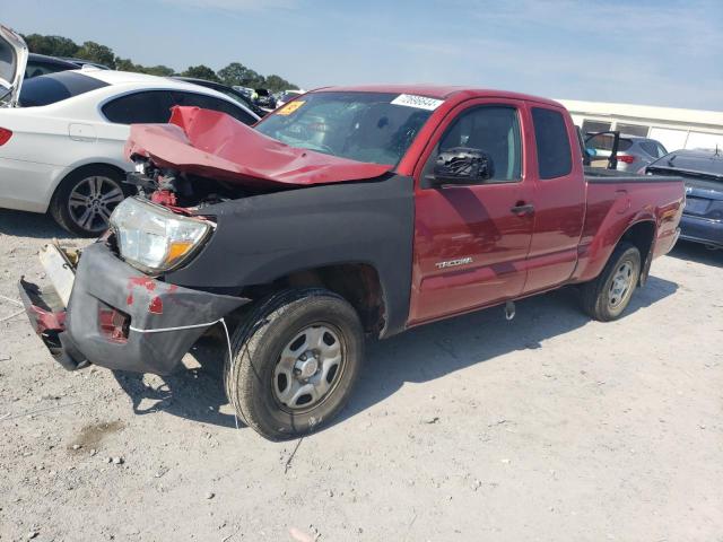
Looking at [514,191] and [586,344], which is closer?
[514,191]

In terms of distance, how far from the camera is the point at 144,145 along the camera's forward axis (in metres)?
2.97

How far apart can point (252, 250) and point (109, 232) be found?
3.22 feet

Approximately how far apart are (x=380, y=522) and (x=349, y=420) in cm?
82

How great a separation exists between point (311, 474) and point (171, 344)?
956 mm

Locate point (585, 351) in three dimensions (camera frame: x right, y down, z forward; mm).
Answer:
(1847, 665, 4883)

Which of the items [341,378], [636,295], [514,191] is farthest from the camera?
[636,295]

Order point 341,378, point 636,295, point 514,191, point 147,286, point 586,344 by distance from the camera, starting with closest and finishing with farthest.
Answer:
point 147,286, point 341,378, point 514,191, point 586,344, point 636,295

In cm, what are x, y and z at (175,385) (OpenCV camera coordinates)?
(-111, 69, 354)

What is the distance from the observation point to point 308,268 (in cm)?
296

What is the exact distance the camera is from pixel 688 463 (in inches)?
137

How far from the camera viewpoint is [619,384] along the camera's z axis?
14.3 ft

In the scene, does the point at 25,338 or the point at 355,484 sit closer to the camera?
the point at 355,484

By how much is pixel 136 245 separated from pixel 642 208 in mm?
4498

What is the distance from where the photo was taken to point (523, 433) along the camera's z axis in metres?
3.56

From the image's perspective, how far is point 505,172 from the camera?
4.03 m

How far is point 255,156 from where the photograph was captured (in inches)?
120

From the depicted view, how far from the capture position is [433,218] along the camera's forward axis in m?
3.42

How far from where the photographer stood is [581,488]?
10.2ft

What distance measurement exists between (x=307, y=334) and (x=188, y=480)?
0.90 m

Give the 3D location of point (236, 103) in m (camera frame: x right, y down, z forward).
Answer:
(-1.49, -2.00, 7.06)

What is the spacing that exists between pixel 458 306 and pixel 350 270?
2.82ft

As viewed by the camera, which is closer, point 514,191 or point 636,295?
point 514,191
